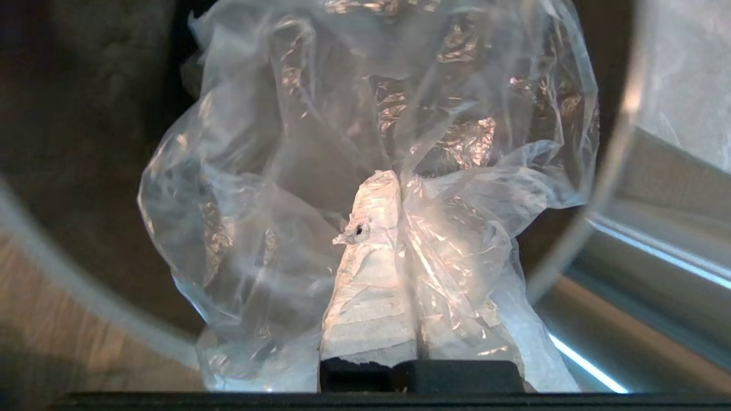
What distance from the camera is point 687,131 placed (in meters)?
0.57

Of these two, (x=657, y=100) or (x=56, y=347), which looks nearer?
(x=56, y=347)

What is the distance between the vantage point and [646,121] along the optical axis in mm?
546

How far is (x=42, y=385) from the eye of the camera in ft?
1.33

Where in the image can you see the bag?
(354, 143)

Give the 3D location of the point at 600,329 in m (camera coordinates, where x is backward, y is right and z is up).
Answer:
(-0.344, 0.222, -0.117)

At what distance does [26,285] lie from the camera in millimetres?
378

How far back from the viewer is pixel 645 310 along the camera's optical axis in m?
0.31

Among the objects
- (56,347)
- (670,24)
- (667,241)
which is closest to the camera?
(667,241)

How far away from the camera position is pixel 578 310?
36.4 centimetres

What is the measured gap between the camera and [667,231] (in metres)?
0.32

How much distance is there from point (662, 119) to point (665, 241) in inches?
13.92

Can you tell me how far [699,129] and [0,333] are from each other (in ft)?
3.19

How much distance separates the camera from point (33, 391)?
0.41 m

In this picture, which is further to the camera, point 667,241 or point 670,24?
point 670,24

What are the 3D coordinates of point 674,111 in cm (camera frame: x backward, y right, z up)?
(-55.9, 47.5, 14.5)

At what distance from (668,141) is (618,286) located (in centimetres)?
37.5

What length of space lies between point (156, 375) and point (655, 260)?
0.54 m
